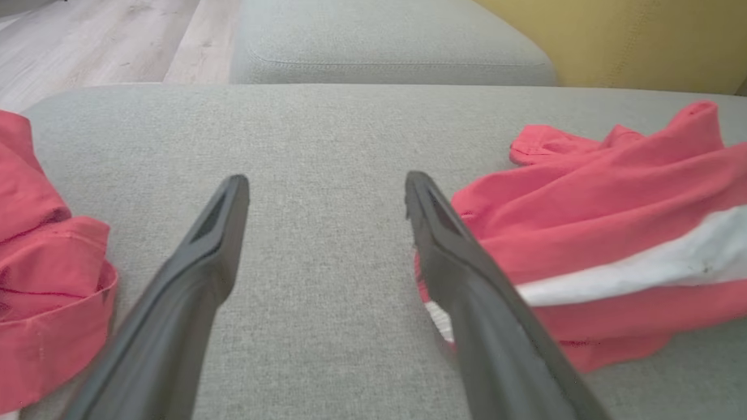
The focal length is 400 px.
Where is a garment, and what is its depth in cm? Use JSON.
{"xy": [650, 240], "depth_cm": 17.9}
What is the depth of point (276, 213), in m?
0.27
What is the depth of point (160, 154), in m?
0.32
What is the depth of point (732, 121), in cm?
42.6
